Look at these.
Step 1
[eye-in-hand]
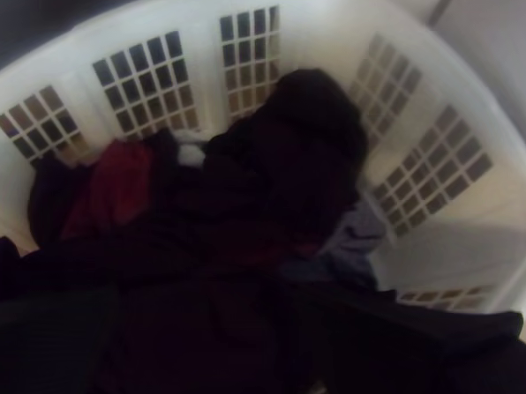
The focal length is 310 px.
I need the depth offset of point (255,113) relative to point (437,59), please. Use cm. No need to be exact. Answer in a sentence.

How much farther point (255,113) is than point (437,59) from the camera: 15 centimetres.

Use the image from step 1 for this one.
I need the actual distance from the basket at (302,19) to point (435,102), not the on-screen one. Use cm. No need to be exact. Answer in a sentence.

The real-world distance between the basket at (302,19) and point (435,102) is approximately 19 centimetres.

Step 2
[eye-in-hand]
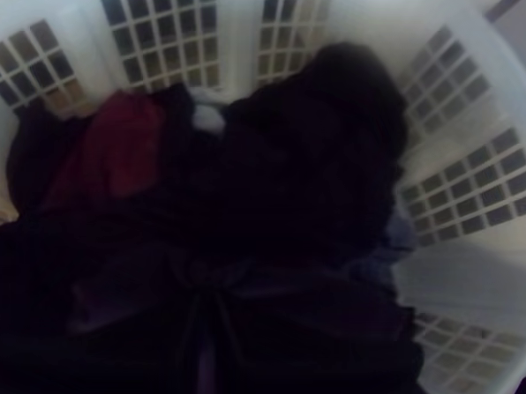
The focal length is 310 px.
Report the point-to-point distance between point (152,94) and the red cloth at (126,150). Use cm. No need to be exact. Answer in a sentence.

The distance separating point (152,94) and the red cloth at (126,150) is roughly 9 centimetres.

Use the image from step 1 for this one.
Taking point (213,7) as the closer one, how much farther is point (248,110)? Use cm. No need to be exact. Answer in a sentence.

The distance from the camera to point (248,110) exceeds that to point (213,7) by 16 centimetres.

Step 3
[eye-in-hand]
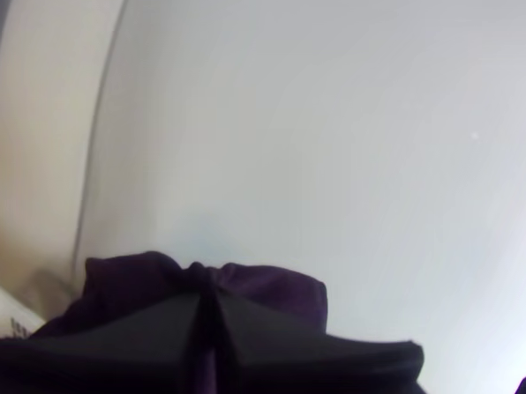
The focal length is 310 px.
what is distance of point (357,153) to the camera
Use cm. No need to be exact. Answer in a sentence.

The range from the camera to point (357,153) is 53 centimetres.

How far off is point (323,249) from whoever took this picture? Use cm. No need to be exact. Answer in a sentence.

Point (323,249) is at a depth of 58 centimetres.

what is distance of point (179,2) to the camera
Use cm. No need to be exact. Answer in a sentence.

The distance from the camera to point (179,2) is 53 centimetres.

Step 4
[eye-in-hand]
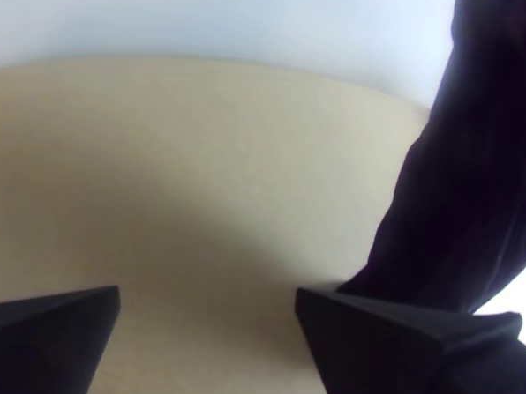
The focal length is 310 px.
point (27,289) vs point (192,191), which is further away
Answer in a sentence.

Depth comparison of point (27,289) and point (192,191): the farther is point (192,191).

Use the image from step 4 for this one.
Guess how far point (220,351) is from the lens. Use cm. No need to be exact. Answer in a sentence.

The distance from the camera to point (220,351) is 25 centimetres.

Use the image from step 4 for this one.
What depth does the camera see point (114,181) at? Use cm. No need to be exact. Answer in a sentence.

The distance between the camera and point (114,181) comes out to 31 centimetres.

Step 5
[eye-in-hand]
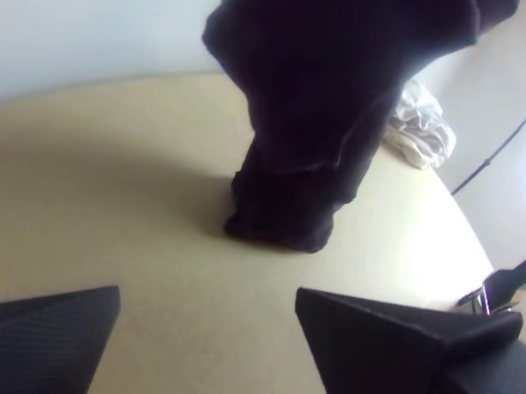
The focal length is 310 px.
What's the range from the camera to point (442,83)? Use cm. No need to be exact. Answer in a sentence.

In camera coordinates, point (442,83) has a depth of 154 centimetres.

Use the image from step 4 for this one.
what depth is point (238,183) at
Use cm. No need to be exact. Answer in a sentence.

From where the picture was taken, point (238,183) is about 36 centimetres away.

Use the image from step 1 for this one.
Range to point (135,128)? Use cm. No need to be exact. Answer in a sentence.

Along the camera's viewing axis, point (135,128) is 36 centimetres out.

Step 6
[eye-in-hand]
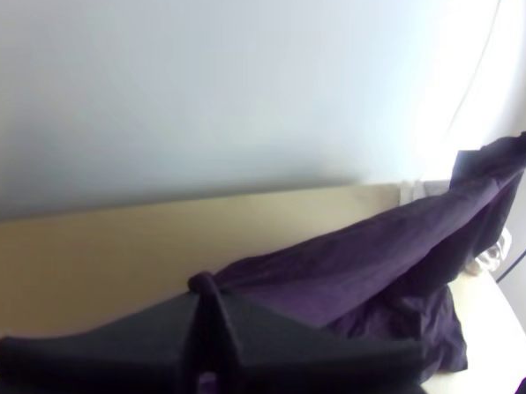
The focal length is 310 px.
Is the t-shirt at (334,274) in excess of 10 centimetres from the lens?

Yes.

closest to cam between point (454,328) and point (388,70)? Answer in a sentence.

From the camera's viewpoint, the closer of point (454,328) and point (388,70) is point (454,328).

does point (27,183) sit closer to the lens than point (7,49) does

No.

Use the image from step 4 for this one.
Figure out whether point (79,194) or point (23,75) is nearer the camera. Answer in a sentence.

From the camera's viewpoint, the closer of point (23,75) and point (79,194) is point (79,194).

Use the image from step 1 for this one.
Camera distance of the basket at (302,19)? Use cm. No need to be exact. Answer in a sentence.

Along the camera's viewing axis, the basket at (302,19) is 34 centimetres out.

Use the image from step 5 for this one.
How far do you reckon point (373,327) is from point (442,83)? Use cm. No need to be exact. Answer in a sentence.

The straight-line distance between point (373,327) and point (442,83) is 198 centimetres.

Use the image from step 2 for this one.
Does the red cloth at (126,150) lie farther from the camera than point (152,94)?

No.

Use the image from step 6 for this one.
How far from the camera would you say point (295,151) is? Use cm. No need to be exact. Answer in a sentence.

The estimated depth of point (295,151) from the camera is 73 centimetres.

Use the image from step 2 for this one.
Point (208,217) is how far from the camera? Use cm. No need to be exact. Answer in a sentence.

Measured from the camera, point (208,217) is 22 centimetres away.

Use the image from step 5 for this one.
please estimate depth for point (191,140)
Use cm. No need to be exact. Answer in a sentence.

Point (191,140) lies at roughly 46 centimetres from the camera.

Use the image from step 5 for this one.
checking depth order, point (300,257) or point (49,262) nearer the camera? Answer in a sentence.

Of point (49,262) and point (300,257), the one nearer the lens is point (49,262).

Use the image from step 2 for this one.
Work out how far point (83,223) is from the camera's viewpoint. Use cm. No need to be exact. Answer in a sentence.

The camera depth at point (83,223) is 20 centimetres.

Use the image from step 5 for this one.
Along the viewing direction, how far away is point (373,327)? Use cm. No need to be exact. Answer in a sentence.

Seen from the camera, point (373,327) lies at a depth of 7 centimetres.

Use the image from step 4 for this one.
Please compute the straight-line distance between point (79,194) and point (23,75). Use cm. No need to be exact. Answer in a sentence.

The direct distance between point (79,194) and point (23,75) works out to 27 centimetres.

